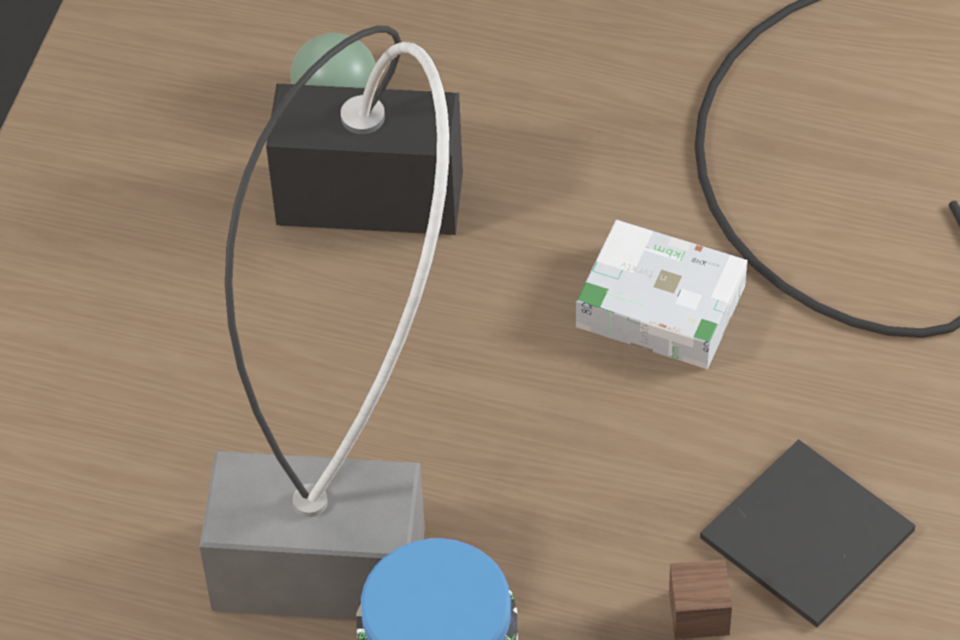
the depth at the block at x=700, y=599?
approx. 1.71 m
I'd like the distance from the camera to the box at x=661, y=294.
approx. 1.84 m
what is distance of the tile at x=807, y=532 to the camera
approx. 1.76 m
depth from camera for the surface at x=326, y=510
approx. 1.70 m
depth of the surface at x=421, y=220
approx. 1.89 m
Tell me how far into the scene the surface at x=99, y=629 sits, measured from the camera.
approx. 1.74 m
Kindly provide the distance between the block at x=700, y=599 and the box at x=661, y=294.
approx. 0.22 m
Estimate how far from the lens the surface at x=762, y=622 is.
approx. 1.74 m
